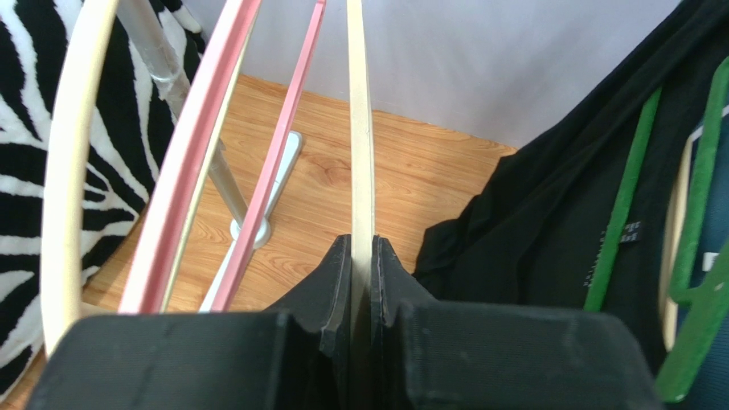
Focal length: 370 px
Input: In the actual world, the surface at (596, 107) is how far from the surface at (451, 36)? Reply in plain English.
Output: That's roughly 234 millimetres.
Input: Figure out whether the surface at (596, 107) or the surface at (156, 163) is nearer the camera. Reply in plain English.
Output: Should be the surface at (596, 107).
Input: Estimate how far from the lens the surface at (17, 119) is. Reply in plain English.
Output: 413 millimetres or so.
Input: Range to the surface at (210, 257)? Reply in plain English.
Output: 572 millimetres or so.
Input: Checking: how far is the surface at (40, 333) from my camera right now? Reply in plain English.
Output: The surface at (40, 333) sits about 474 millimetres away.
